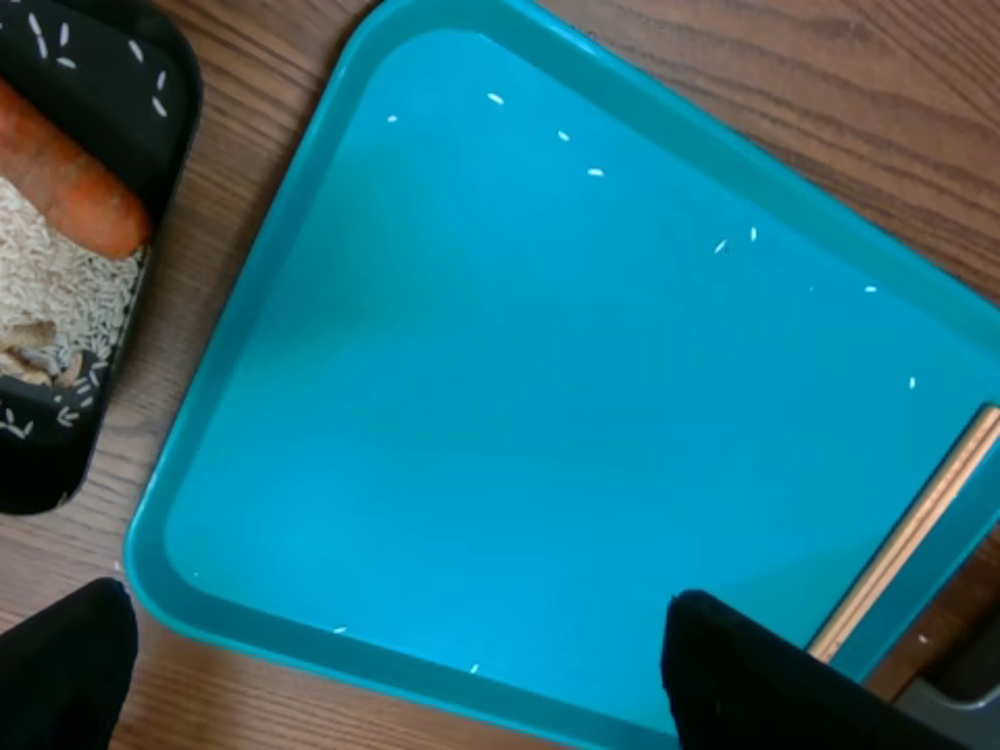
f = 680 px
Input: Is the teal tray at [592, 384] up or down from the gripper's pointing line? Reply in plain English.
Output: In gripper coordinates, the vertical direction toward the teal tray at [592, 384] is down.
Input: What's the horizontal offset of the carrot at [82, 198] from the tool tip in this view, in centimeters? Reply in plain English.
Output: Seen from the wrist camera, the carrot at [82, 198] is offset from the fingertips by 10.7 centimeters left.
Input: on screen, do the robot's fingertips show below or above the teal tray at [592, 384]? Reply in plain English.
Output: The robot's fingertips appear below the teal tray at [592, 384] in the image.
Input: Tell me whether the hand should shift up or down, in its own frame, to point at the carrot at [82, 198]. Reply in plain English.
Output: For pointing at the carrot at [82, 198], the required vertical shift in the gripper frame is up.
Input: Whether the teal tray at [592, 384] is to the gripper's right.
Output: yes
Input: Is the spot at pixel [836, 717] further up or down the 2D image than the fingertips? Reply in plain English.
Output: The spot at pixel [836, 717] is further down in the 2D image.
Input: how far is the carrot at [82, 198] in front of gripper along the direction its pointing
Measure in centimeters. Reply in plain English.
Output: The gripper's remaining advance to be level with the carrot at [82, 198] is 15.8 centimeters.
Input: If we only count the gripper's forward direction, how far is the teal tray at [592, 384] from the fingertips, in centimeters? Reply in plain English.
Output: The forward offset of the teal tray at [592, 384] from the gripper's fingertips along the gripper's pointing direction is 21.1 centimeters.
